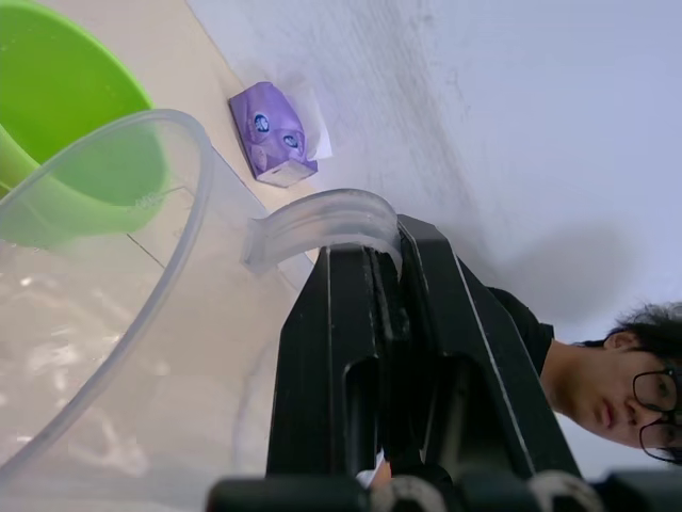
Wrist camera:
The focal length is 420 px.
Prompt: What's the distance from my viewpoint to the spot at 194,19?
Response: approximately 23.1 inches

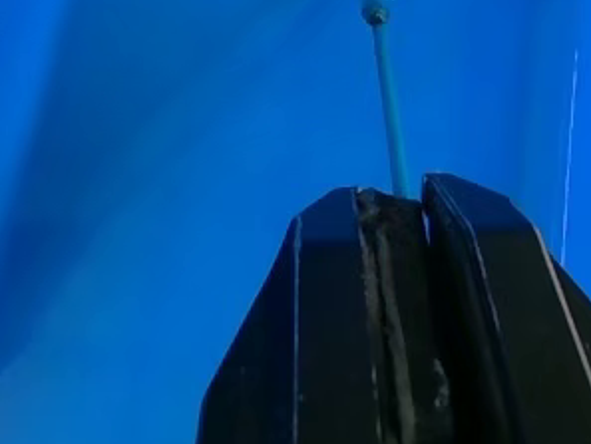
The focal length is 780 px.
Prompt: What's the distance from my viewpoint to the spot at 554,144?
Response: approximately 9.4 inches

